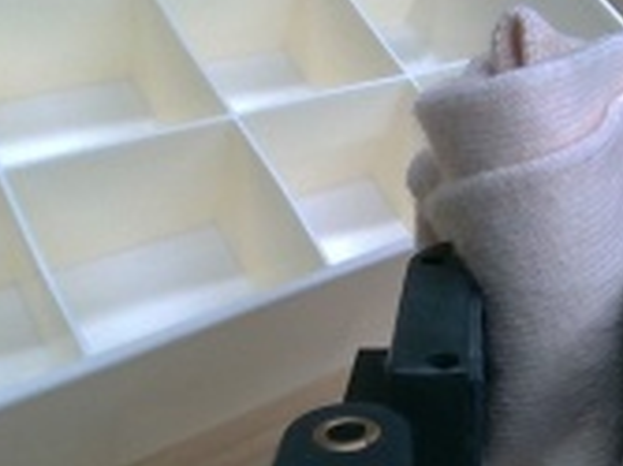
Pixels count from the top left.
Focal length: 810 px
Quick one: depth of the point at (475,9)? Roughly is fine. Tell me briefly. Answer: Relative to the camera, the point at (475,9) sits at a depth of 29 cm.
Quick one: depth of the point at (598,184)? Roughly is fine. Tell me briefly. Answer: Relative to the camera, the point at (598,184) sits at a depth of 9 cm.
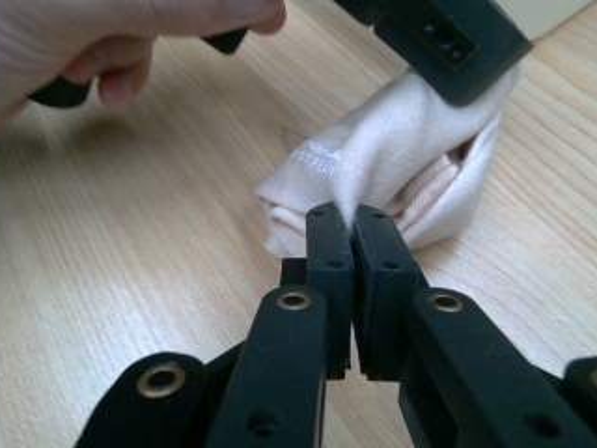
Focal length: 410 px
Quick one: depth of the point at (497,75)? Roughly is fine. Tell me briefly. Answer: Relative to the camera, the point at (497,75) sits at a depth of 11 cm.
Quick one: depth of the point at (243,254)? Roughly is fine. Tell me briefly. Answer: Relative to the camera, the point at (243,254) sits at a depth of 14 cm.
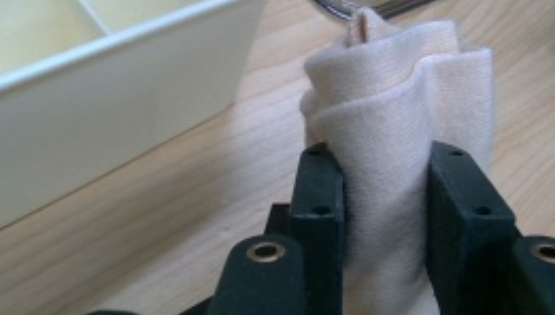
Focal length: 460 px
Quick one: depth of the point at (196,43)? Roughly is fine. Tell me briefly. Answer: Relative to the camera, the point at (196,43) sits at a depth of 15 cm.
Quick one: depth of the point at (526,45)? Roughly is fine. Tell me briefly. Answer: Relative to the camera, the point at (526,45) sits at a depth of 29 cm.
